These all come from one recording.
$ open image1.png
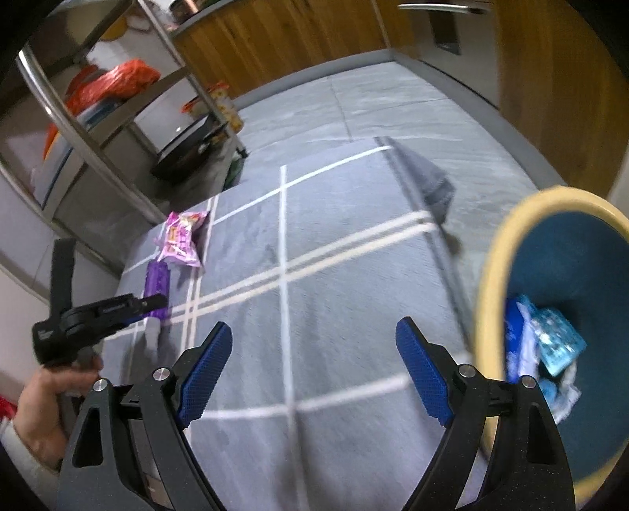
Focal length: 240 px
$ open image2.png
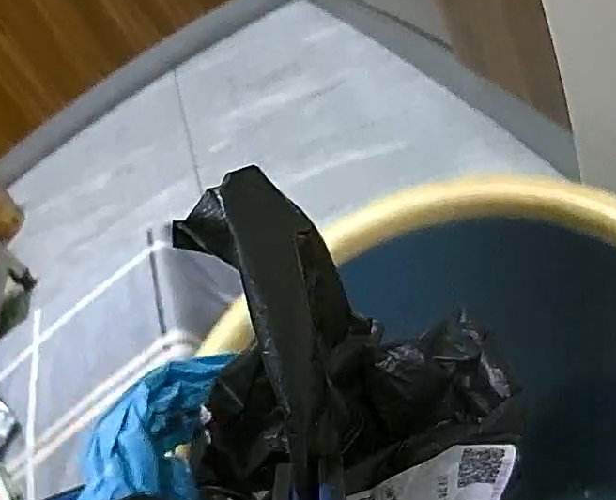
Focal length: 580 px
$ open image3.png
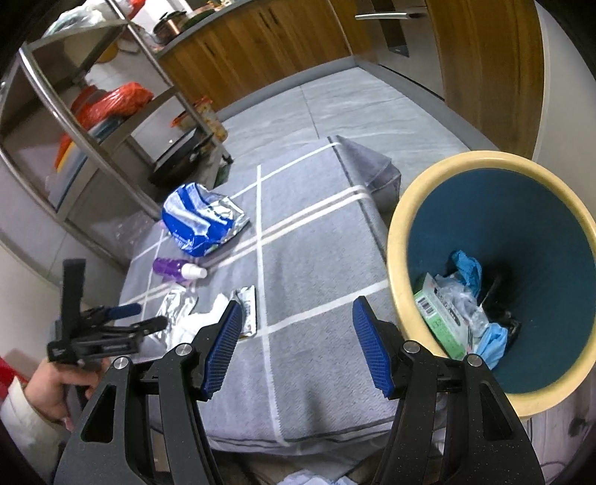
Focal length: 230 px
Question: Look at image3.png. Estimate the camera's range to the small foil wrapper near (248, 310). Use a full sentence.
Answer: The depth of the small foil wrapper near (248, 310) is 236 mm.

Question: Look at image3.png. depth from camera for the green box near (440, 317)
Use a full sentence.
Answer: The green box near (440, 317) has a depth from the camera of 212 mm.

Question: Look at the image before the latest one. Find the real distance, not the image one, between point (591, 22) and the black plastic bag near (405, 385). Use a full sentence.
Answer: The black plastic bag near (405, 385) lies at a distance from point (591, 22) of about 204 mm.

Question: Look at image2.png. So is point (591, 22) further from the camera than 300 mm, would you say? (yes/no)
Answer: No.

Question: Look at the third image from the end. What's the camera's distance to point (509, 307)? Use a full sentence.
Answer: Point (509, 307) appears at a camera distance of 193 mm.

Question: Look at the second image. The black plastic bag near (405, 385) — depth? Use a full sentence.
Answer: The distance between the lens and the black plastic bag near (405, 385) is 139 mm.

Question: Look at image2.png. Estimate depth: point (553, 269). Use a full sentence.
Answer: The depth of point (553, 269) is 285 mm.

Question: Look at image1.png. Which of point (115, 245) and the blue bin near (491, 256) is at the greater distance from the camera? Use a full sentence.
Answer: Comparing the blue bin near (491, 256) and point (115, 245), the more distant object is point (115, 245).

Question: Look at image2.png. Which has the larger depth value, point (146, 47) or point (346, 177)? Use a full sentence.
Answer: Ranking point (146, 47) and point (346, 177) by depth, the farther comes out as point (146, 47).

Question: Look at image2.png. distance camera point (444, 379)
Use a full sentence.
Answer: The image puts point (444, 379) at a depth of 140 mm.

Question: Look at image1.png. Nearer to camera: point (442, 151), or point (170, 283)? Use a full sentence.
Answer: Point (442, 151) and point (170, 283) differ in depth, and the closer of them is point (170, 283).

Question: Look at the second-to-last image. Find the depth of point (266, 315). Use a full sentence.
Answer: Point (266, 315) appears at a camera distance of 118 mm.

